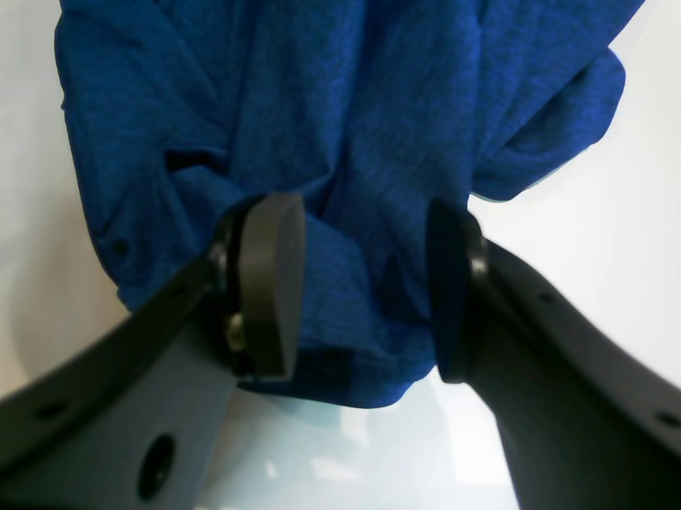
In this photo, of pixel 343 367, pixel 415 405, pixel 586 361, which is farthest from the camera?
pixel 415 405

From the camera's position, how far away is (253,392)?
0.597 ft

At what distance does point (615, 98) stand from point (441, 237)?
0.357 ft

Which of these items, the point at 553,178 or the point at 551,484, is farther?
the point at 553,178

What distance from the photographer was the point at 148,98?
179 mm

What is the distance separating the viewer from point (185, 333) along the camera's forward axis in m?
0.07

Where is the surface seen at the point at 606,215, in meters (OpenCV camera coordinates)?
(0.110, -0.016, 0.170)

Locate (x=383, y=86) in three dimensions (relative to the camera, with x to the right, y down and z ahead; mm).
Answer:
(17, -63, 159)

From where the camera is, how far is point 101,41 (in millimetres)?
183

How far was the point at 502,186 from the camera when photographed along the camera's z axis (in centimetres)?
17.1

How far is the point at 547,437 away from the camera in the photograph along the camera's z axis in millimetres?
65

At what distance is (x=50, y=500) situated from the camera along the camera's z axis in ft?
0.16

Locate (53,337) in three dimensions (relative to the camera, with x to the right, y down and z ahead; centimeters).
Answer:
(-12.9, 3.7, 19.6)

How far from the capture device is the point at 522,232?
0.17m

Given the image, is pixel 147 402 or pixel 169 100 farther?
pixel 169 100

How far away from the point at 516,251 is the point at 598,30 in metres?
0.09

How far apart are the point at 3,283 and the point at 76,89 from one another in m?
0.10

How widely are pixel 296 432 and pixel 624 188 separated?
0.17 metres

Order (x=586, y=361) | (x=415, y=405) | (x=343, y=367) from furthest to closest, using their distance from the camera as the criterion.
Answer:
(x=415, y=405)
(x=343, y=367)
(x=586, y=361)

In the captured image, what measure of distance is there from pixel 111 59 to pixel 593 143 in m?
0.20

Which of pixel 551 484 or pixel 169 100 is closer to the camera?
pixel 551 484

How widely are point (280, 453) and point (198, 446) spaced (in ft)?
0.35

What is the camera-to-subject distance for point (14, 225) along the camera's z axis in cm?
20.3
